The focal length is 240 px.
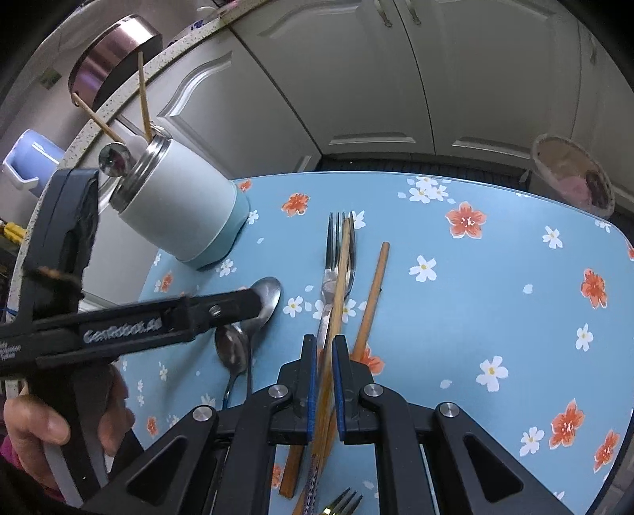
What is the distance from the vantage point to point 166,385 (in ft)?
0.714

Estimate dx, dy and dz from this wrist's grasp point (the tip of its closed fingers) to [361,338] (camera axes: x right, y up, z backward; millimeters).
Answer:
(25, 1, -19)

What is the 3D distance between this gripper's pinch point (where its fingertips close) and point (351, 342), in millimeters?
31

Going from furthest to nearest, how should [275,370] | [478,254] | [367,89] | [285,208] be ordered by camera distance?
[367,89]
[285,208]
[275,370]
[478,254]

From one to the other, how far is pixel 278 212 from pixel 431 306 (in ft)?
0.532

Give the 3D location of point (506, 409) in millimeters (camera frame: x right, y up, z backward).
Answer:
(108, -74, -95)

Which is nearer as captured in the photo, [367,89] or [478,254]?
[478,254]

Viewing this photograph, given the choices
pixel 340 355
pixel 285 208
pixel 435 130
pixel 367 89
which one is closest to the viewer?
pixel 340 355

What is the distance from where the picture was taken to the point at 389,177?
0.613 ft

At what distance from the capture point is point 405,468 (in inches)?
1.75

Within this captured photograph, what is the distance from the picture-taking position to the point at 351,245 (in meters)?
0.170

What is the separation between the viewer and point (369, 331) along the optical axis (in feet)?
0.493

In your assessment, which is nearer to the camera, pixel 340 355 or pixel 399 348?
pixel 340 355

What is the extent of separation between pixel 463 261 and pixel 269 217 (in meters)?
0.176

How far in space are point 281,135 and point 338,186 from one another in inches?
26.20

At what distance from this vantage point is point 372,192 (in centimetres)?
18.9

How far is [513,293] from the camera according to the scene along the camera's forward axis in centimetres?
11.6

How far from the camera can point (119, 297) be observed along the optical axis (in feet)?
1.333

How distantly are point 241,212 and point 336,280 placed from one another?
0.451 feet

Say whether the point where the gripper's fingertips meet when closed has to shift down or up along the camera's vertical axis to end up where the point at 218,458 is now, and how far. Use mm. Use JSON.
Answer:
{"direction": "down", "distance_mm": 22}

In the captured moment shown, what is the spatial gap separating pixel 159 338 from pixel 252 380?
0.105 m

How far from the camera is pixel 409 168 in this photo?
786mm

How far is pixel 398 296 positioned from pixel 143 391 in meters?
0.325

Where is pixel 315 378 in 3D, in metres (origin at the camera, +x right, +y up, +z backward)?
(-0.001, -0.038, -0.090)

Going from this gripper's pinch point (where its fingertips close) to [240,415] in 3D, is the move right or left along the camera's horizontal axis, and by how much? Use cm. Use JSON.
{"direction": "left", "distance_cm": 2.6}

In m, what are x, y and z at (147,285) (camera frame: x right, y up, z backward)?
(-0.265, -0.006, -0.312)

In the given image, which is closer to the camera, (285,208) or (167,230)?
(167,230)
